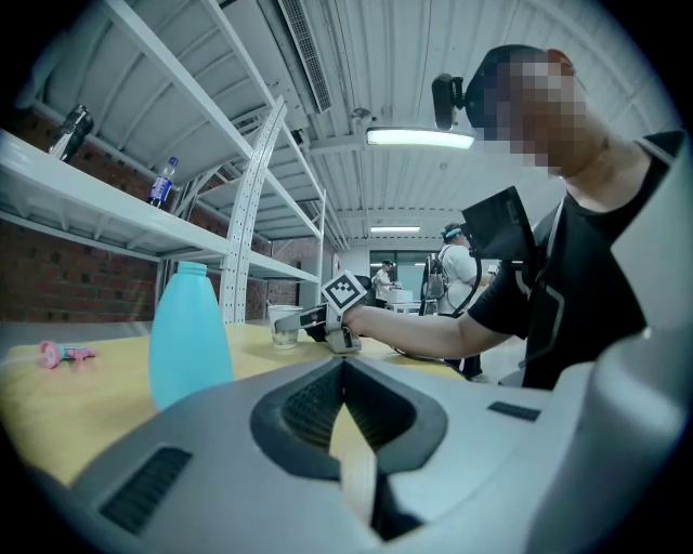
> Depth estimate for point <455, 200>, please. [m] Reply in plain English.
Judging by eye, point <455, 200> is 2.91 m from the camera.
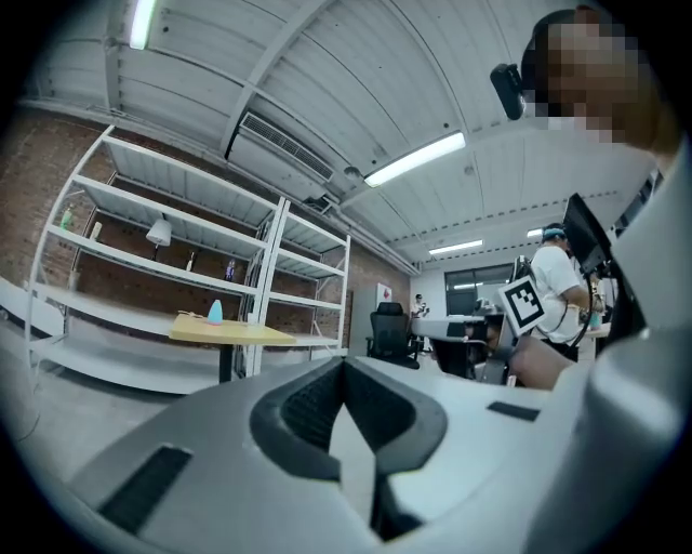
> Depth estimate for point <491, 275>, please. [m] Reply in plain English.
Judging by eye, point <491, 275> is 3.77 m from the camera.
